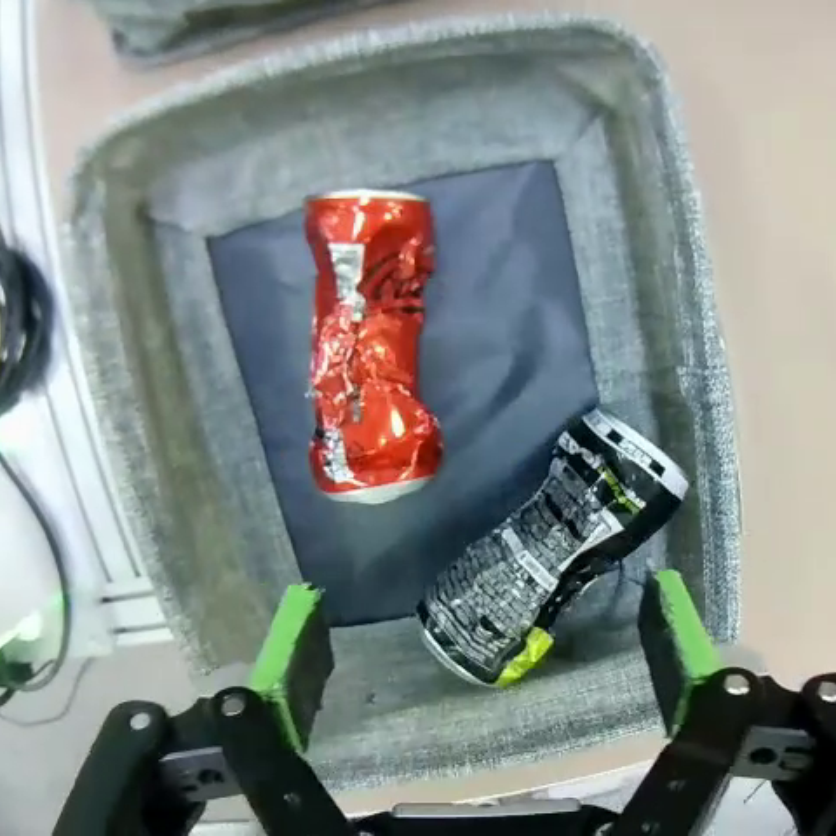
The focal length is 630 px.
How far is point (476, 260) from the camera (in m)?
0.274
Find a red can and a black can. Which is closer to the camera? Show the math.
Red can: pixel (366, 342), depth ≈ 23.5 cm
Black can: pixel (552, 549), depth ≈ 26.4 cm
Comparison: 23.5 < 26.4
Closer: red can
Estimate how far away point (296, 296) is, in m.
0.275
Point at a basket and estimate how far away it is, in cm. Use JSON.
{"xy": [117, 349], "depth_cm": 20.9}
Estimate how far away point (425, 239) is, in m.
0.232
